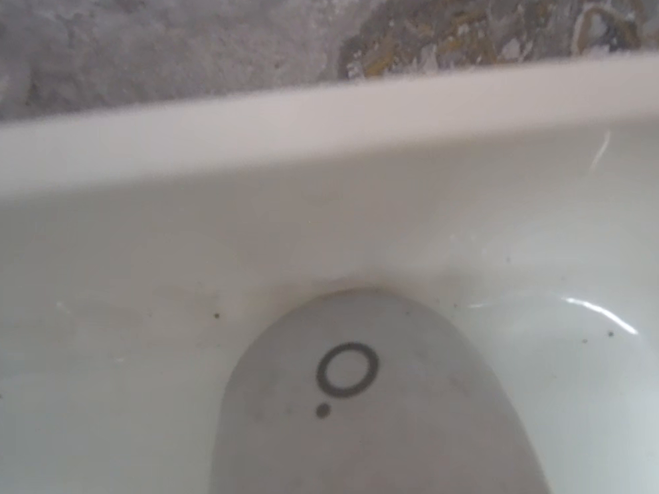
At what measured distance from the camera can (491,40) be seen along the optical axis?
0.104 m

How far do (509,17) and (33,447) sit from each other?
13.5cm

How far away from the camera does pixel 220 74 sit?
0.354 ft

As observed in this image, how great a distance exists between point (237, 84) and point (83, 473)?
0.275 ft

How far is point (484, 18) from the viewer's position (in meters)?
0.105

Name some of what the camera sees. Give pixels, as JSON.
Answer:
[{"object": "storage box", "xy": [392, 104]}, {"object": "mouse", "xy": [356, 441]}]

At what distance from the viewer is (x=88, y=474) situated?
9.6 cm

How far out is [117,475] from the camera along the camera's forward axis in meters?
0.096

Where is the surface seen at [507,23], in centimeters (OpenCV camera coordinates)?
(4.2, -4.7, 10.5)

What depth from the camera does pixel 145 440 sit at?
0.097 m

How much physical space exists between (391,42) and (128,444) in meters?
0.100

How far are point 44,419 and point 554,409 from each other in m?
0.109

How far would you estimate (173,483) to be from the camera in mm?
95

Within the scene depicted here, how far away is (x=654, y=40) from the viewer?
101 mm

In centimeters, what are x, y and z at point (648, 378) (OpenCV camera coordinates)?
(7.2, 2.7, 8.8)
